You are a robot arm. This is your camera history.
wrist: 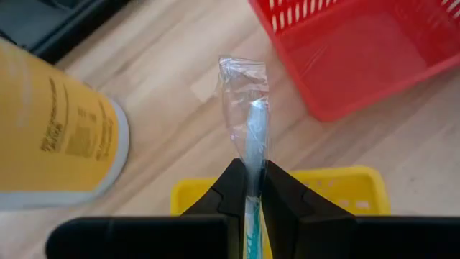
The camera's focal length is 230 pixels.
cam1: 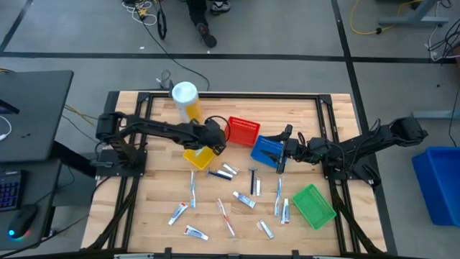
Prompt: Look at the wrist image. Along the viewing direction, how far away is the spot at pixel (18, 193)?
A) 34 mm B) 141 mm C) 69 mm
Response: B

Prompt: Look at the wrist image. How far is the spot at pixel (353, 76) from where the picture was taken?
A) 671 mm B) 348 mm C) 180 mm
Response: C

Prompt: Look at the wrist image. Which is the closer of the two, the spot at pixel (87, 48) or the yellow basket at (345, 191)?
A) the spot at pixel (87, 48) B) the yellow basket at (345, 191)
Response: B

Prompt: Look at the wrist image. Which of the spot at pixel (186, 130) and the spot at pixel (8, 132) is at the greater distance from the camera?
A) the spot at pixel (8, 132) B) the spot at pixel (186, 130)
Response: B

